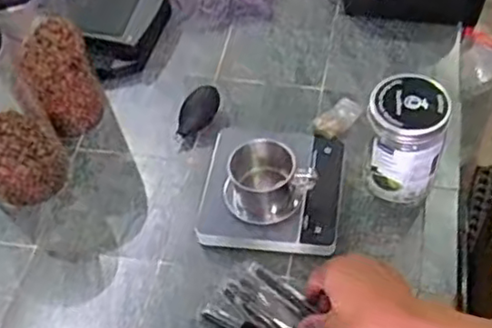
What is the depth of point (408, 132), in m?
0.701
